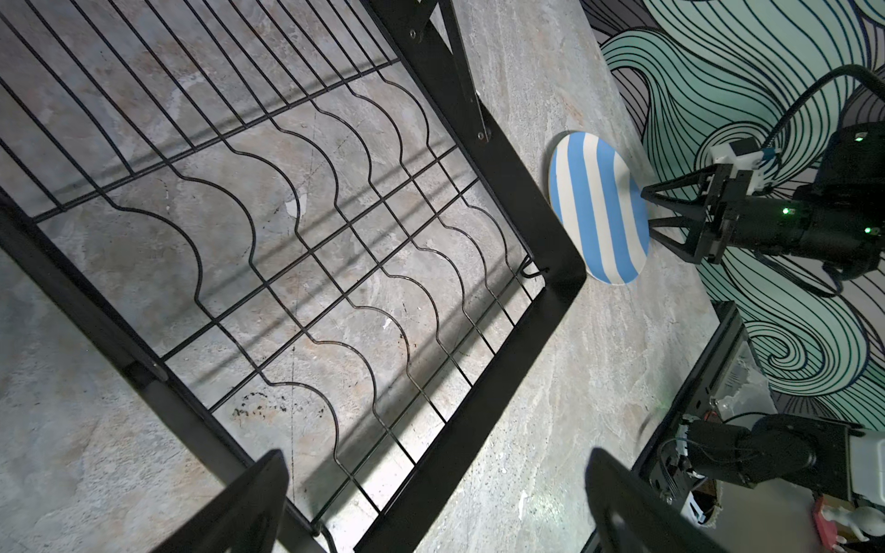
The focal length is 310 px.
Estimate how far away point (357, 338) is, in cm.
23.6
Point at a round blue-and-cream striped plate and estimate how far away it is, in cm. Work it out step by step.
Pixel: (597, 204)
Edge pixels: (562, 139), (638, 273)
Size in pixels = √((638 − 562)² + (273 − 139)²) = 154 px
Real size ≈ 20.7 cm
Distance = focal length × real size ÷ size in pixels = 310 × 20.7 ÷ 154 = 41.7 cm
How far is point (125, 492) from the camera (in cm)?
16.9
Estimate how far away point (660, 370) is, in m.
0.427
